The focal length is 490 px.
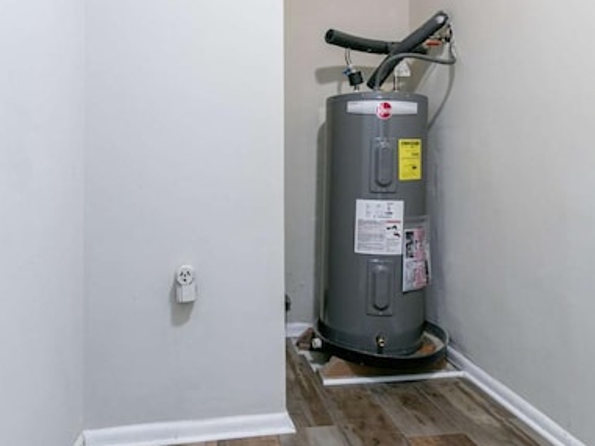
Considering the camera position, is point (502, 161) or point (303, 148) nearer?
point (502, 161)

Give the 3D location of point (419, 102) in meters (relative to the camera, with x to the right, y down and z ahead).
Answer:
(0.56, -0.56, 2.25)

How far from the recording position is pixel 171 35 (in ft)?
5.35

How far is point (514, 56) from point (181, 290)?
1538 millimetres

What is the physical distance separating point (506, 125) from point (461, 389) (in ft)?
3.71

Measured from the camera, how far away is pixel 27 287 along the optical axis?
1128mm

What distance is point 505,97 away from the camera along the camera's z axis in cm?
198

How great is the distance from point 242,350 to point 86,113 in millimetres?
971

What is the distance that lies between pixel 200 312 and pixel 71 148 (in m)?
0.69

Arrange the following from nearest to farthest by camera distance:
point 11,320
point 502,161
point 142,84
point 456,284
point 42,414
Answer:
point 11,320 < point 42,414 < point 142,84 < point 502,161 < point 456,284

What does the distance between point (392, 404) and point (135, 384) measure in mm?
1004

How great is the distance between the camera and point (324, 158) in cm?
262

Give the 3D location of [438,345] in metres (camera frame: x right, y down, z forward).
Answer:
(0.67, 0.58, 2.40)

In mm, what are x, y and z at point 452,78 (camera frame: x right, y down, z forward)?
(747, -702, 2365)

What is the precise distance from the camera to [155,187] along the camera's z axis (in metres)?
1.66

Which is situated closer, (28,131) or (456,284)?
(28,131)

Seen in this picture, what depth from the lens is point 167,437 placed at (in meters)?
1.73

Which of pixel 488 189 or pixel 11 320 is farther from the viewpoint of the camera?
pixel 488 189

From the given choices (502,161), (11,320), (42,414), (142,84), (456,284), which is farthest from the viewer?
(456,284)

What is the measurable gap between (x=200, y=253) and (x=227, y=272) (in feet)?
0.38

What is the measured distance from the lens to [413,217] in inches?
89.6

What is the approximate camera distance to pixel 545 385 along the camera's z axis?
179cm

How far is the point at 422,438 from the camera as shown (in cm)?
176
